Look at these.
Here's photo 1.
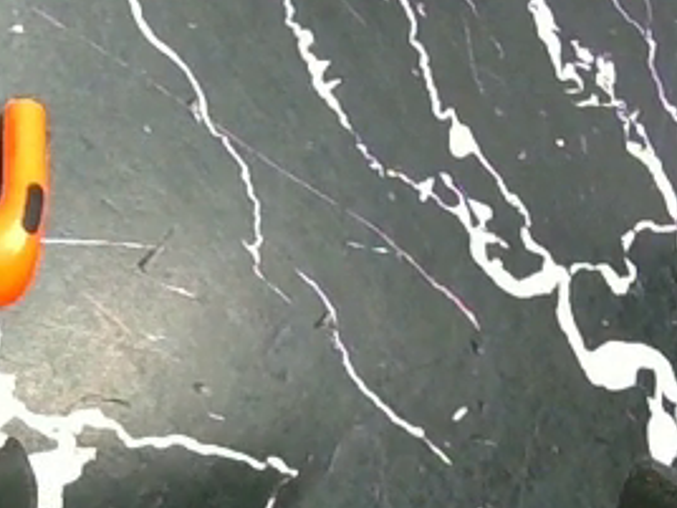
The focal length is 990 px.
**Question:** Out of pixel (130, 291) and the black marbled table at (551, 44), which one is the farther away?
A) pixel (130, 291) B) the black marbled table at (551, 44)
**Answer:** B

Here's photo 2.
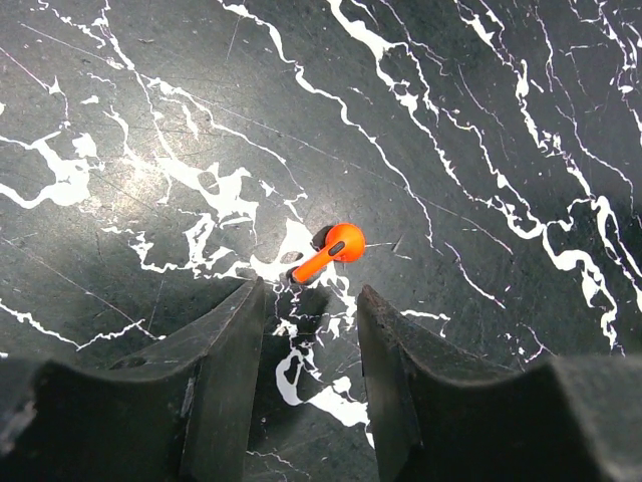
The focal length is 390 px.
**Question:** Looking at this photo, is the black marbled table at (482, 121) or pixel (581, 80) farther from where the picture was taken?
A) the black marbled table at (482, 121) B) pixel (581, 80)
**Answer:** B

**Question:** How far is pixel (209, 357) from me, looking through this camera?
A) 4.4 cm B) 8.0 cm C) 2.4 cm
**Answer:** B

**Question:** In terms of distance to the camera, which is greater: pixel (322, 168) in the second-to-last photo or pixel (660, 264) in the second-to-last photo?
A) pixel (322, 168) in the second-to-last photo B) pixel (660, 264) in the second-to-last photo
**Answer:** B

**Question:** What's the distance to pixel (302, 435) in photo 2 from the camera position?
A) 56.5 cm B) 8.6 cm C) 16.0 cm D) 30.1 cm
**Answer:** C

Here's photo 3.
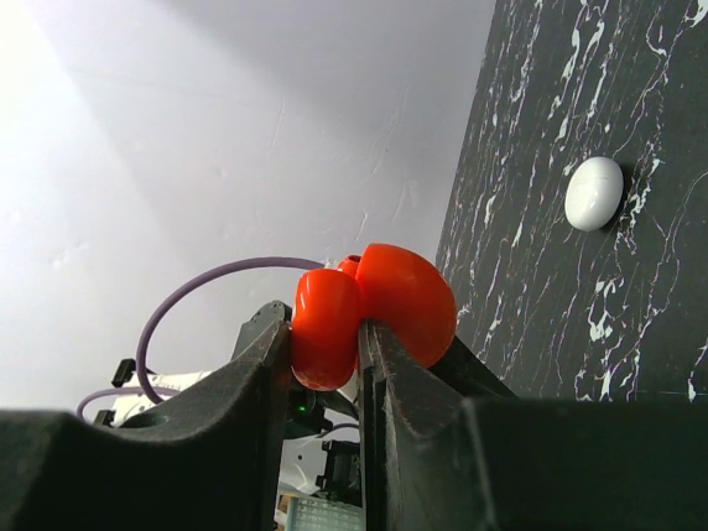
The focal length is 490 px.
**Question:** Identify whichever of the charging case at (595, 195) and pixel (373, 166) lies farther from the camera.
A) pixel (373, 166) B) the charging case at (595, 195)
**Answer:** A

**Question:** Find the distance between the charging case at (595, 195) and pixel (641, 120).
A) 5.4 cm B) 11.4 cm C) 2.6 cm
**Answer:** A

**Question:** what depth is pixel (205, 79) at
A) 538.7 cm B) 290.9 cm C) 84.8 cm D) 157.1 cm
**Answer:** C

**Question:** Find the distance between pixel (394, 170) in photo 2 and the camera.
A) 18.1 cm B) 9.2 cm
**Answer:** A

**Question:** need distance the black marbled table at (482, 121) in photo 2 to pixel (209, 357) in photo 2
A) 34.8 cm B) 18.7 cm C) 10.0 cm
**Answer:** B

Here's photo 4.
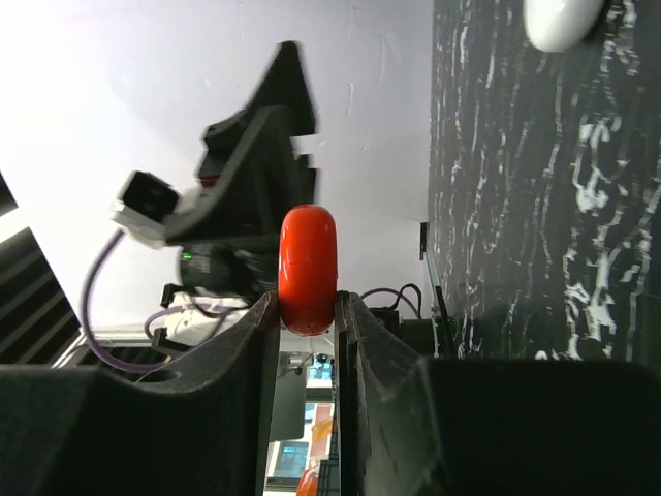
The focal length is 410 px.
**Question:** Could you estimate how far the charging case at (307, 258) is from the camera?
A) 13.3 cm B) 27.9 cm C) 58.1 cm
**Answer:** A

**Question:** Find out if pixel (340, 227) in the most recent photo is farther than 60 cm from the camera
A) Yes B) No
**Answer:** A

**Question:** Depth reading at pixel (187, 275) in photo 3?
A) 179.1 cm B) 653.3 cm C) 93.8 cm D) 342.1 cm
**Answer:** C

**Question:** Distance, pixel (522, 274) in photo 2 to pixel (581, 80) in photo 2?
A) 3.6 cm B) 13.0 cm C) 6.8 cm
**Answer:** B

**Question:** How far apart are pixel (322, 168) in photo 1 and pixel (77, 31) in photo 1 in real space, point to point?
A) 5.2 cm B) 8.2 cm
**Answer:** A

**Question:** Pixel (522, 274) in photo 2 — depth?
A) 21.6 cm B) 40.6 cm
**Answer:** A

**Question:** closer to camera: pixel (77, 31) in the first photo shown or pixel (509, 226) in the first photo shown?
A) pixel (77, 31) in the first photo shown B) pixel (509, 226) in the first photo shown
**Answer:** A

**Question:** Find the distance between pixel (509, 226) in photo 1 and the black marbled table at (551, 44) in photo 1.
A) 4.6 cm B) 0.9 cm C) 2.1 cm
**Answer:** A

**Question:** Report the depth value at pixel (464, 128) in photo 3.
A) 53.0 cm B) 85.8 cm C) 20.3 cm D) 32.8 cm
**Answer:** B

